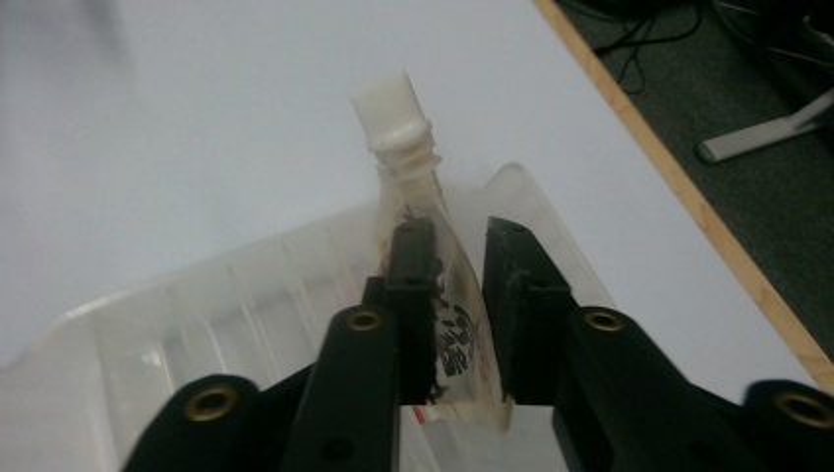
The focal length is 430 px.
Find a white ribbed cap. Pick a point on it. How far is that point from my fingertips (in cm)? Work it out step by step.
Where the fingertips would meet: pixel (450, 260), depth ≈ 11.2 cm
White ribbed cap: pixel (394, 122), depth ≈ 11.4 cm
Forward = object depth - fingertip depth = 11.4 - 11.2 = 0.2 cm
Right of the fingertips ≈ -1.5 cm
Down from the fingertips ≈ -3.7 cm
Distance = √(forward² + right² + down²) = √(0.2² + (-1.5)² + (-3.7)²) = 4.0 cm
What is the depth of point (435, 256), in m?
0.09
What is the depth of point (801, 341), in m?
0.31
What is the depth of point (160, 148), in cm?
28.0
